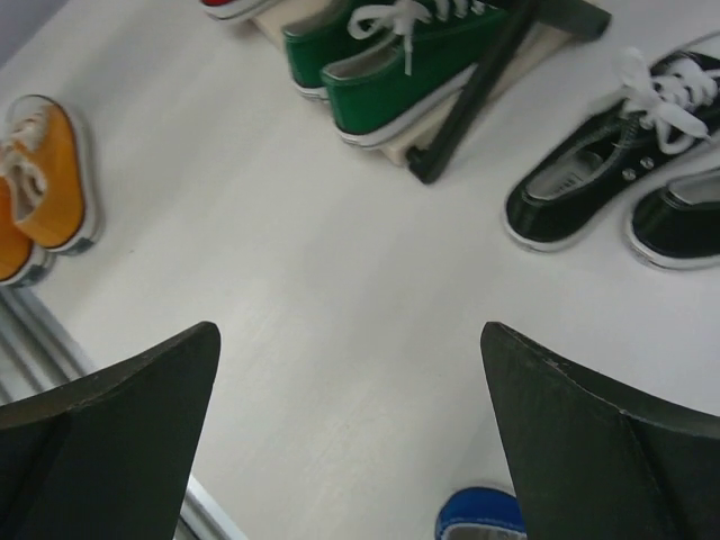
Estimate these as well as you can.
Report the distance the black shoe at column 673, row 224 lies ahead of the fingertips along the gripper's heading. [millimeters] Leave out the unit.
138
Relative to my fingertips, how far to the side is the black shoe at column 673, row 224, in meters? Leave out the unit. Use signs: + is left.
-0.220
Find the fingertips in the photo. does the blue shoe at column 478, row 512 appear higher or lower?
lower
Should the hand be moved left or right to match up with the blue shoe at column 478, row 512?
right
